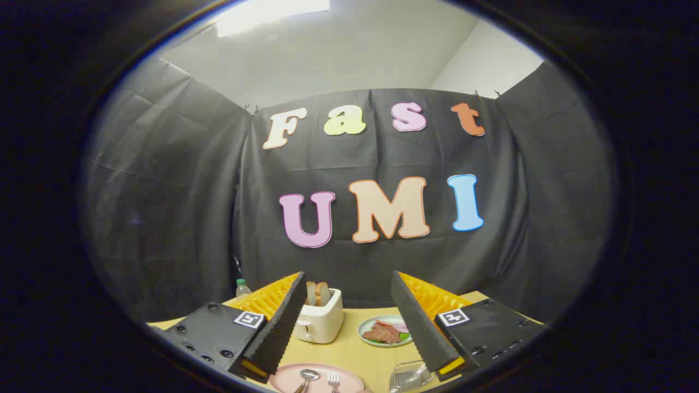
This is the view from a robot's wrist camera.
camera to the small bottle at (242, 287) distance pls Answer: The small bottle at (242, 287) sits about 428 mm away.
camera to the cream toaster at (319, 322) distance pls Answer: The cream toaster at (319, 322) sits about 367 mm away.
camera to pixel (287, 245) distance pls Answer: Pixel (287, 245) sits about 856 mm away.
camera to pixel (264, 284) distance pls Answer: Pixel (264, 284) sits about 843 mm away.
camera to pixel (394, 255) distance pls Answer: Pixel (394, 255) sits about 762 mm away.
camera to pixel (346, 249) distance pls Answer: Pixel (346, 249) sits about 805 mm away.
